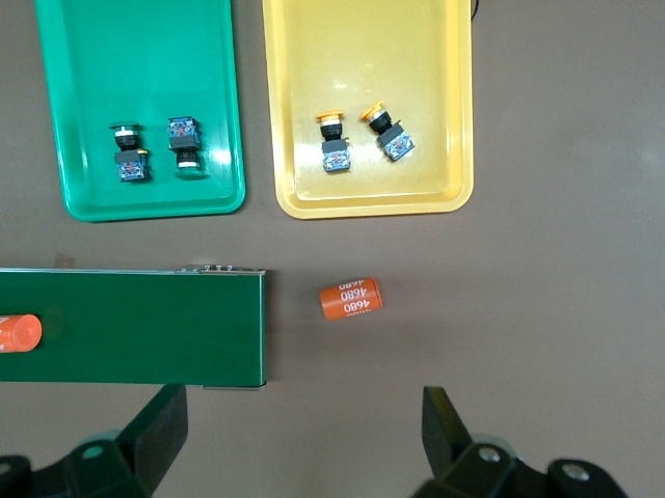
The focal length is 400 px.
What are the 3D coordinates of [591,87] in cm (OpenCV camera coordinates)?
(35.0, -22.3, 54.3)

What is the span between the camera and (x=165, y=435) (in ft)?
0.430

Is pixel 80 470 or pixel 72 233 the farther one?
pixel 72 233

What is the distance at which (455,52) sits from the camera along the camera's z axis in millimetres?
531

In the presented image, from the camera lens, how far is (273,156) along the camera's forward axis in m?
0.545

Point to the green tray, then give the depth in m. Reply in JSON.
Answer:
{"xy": [144, 74], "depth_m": 0.550}

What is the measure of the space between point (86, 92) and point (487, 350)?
2.225ft

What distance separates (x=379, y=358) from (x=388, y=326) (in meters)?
0.050

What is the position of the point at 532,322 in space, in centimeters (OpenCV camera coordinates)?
(28.8, 10.4, 58.3)

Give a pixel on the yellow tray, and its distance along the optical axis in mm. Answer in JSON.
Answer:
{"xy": [364, 62], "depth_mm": 543}

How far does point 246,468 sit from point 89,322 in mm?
320

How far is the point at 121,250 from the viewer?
1.901 feet

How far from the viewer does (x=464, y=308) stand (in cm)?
58.2

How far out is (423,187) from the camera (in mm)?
563

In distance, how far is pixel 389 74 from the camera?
544mm

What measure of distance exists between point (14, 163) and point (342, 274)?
1.619 ft

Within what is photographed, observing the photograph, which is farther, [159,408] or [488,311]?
[488,311]

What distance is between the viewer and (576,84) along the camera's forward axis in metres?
0.543
